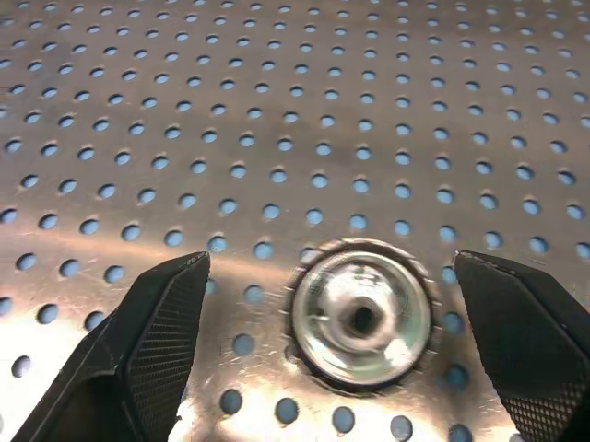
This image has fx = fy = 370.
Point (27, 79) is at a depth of 17.1 centimeters.
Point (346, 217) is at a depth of 13.2 centimeters.
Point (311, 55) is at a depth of 17.8 centimeters.
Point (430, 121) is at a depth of 15.7 centimeters.
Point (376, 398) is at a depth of 10.0 centimeters.
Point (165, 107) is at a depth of 16.1 centimeters.
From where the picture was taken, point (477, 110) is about 16.1 centimeters away.
